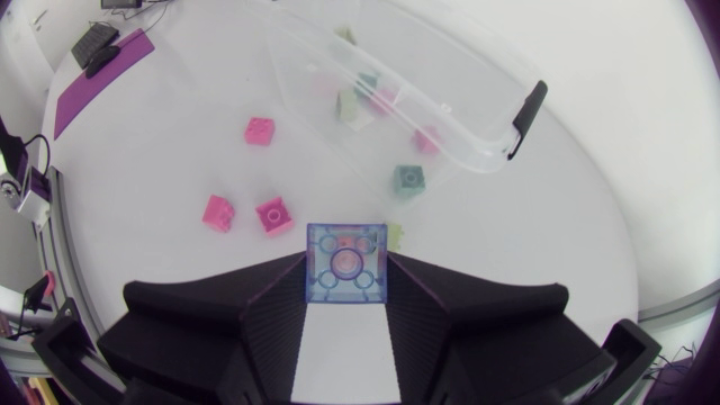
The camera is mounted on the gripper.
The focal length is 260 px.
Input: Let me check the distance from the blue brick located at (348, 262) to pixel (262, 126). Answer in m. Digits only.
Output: 0.261
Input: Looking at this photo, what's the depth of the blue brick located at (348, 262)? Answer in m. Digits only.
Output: 0.093
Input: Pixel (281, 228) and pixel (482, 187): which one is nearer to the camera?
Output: pixel (281, 228)
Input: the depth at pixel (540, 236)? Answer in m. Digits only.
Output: 0.305
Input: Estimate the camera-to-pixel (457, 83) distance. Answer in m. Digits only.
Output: 0.281
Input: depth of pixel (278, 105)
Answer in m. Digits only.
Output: 0.348
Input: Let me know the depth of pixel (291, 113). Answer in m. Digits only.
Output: 0.342
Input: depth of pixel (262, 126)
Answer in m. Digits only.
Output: 0.305
